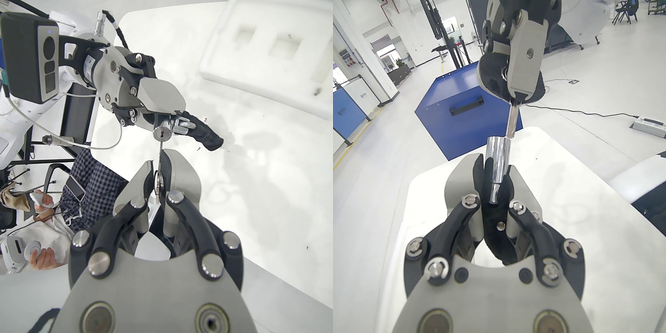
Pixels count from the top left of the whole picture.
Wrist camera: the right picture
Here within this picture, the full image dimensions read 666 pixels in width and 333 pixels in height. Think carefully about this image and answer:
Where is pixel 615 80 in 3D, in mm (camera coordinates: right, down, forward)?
(1579, -1169, 1994)

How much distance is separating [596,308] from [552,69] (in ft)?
11.667

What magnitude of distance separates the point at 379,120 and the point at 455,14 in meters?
4.223

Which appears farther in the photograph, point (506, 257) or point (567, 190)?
point (567, 190)

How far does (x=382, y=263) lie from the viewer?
40.51 inches

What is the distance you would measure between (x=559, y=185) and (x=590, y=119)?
1.490 m

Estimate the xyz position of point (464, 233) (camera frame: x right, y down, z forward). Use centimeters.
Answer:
(-1.8, 3.5, 7.6)

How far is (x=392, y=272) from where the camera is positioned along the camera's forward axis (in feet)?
1.068

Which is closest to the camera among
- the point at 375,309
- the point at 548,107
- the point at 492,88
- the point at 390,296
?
the point at 492,88

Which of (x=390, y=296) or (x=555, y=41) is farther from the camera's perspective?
(x=555, y=41)

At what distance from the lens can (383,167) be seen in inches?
80.95

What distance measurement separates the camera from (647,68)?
2019 mm

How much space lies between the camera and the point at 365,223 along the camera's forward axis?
4.525 feet

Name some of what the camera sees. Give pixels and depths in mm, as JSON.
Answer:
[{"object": "blue cabinet", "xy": [453, 103], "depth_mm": 591}, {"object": "thin silver key", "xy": [511, 121], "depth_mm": 126}, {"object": "chrome cylinder", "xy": [499, 157], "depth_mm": 112}]

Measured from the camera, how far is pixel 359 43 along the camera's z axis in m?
4.008

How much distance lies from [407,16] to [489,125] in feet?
24.409

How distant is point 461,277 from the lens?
0.192 feet

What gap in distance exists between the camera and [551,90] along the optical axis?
2303mm
